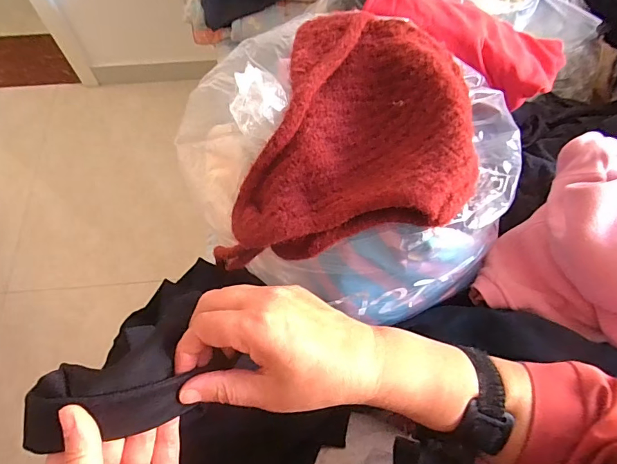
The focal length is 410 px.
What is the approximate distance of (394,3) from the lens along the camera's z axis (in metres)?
0.50

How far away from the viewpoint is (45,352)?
1213 mm

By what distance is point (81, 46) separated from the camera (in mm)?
1385

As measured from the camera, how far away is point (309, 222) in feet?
1.30

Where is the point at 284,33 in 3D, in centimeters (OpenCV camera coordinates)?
(-2.9, -24.3, 49.6)

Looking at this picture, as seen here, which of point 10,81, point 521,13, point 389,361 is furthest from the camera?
point 10,81

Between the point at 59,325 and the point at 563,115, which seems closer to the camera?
the point at 563,115

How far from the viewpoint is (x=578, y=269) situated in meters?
0.42

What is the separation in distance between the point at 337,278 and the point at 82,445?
11.50 inches

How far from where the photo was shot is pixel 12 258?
4.191 feet

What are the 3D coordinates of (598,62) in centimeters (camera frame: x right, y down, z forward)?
(44.9, -26.2, 63.5)

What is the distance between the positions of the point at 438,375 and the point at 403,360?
2.5 cm

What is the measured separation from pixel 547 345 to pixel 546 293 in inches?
2.86

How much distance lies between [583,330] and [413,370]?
0.31 m

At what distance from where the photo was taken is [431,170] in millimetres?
362

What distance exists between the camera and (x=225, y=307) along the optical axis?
0.28 m

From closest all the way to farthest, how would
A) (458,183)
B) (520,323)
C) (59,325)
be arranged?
(458,183) < (520,323) < (59,325)

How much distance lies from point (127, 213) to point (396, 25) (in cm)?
113.2

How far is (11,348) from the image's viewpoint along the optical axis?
1.21 m

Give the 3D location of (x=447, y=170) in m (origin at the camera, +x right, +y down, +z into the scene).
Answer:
(0.123, -0.054, 0.363)

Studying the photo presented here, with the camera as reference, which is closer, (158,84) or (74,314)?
(74,314)

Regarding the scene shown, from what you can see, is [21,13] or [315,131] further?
[21,13]

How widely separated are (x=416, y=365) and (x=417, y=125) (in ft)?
0.76
